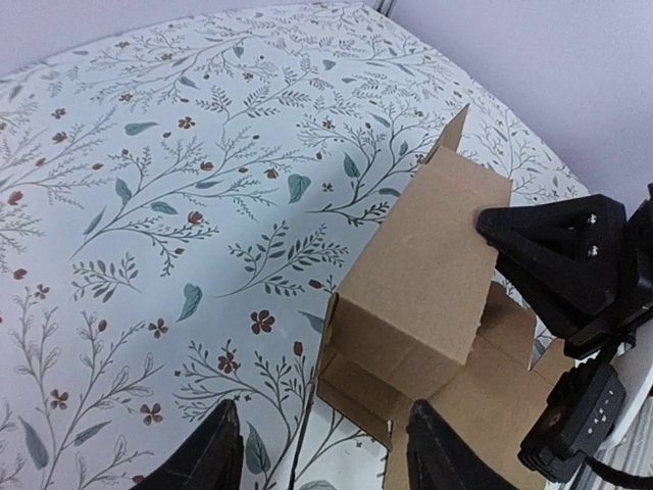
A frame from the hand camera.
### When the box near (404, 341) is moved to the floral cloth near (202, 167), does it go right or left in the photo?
left

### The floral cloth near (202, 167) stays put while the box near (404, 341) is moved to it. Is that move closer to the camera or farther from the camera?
farther

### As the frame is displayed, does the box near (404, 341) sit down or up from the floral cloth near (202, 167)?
down

